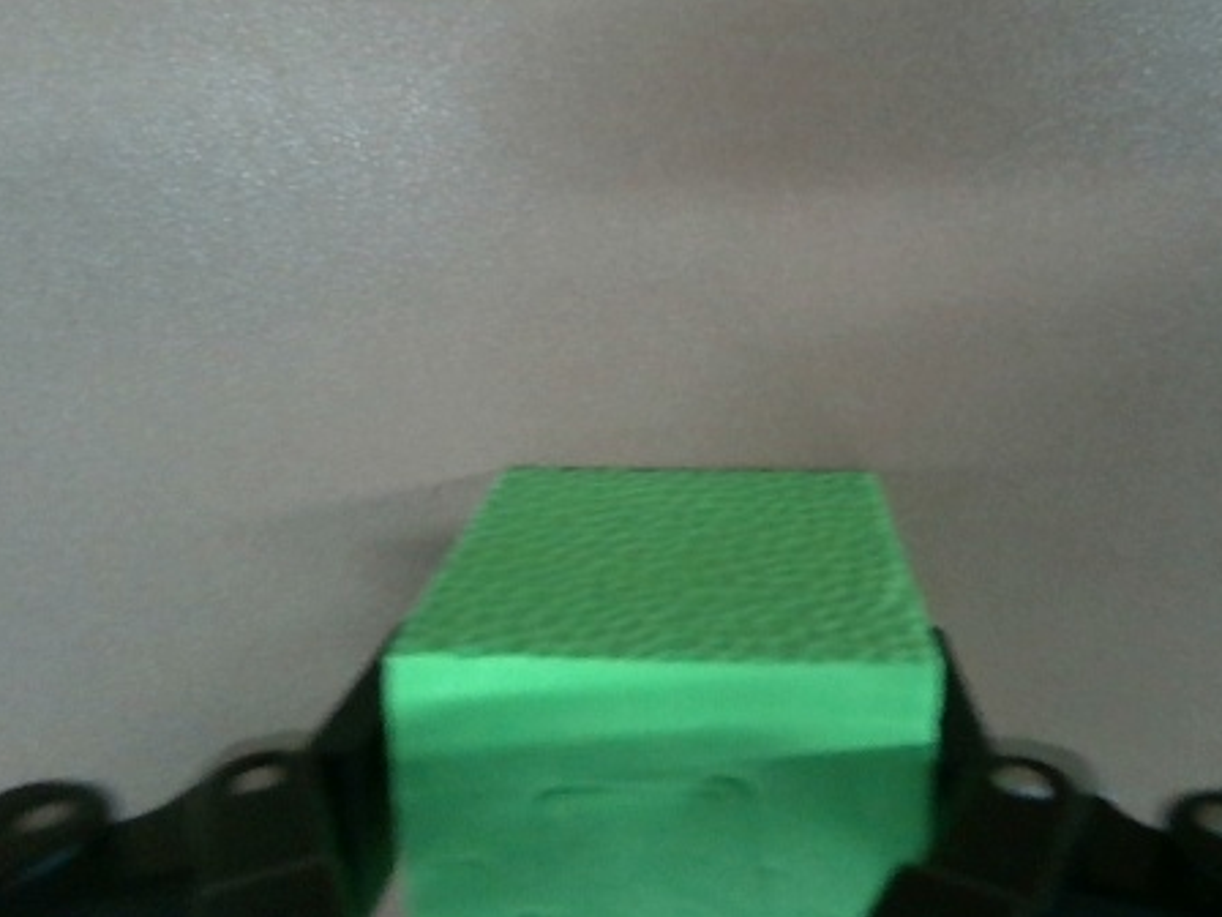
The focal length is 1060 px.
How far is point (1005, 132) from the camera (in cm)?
16.3
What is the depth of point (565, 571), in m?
0.14
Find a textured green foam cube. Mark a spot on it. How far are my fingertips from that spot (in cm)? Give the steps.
Where the fingertips would meet: pixel (667, 708), depth: about 16.4 cm
Textured green foam cube: pixel (666, 678), depth: about 11.4 cm
Ahead = object depth - fingertip depth = 11.4 - 16.4 = -5.0 cm
Right of the fingertips: about 0.3 cm
Down from the fingertips: about -2.2 cm
Total distance = sqrt(ahead^2 + right^2 + down^2) = sqrt((-5.0)^2 + 0.3^2 + (-2.2)^2) = 5.5 cm
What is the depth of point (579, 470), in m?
0.17
